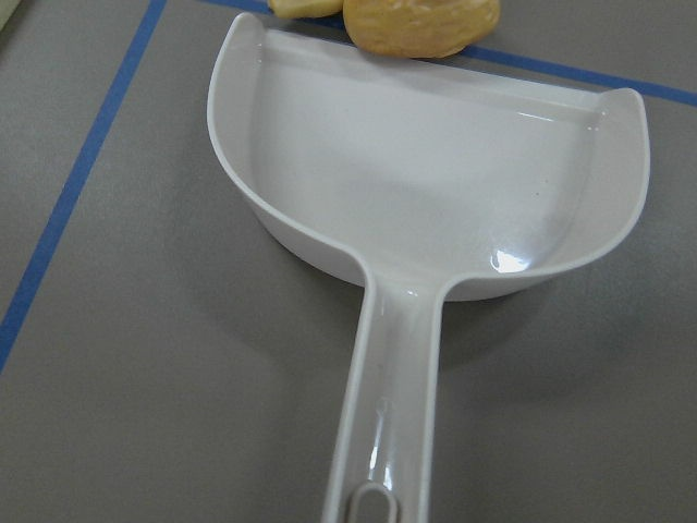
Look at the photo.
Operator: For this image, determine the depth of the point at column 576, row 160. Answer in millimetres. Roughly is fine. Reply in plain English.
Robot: Maybe 296 millimeters.
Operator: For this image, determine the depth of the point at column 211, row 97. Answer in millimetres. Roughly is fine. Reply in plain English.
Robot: Maybe 268 millimeters.
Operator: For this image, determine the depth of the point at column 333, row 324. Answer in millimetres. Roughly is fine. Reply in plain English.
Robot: Maybe 258 millimeters.
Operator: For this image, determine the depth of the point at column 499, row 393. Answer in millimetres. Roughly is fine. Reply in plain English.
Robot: Maybe 249 millimeters.
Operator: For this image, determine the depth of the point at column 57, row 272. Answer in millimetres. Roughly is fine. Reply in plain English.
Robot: Maybe 260 millimeters.
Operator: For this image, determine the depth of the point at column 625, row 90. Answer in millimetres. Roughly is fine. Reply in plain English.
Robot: Maybe 299 millimeters.
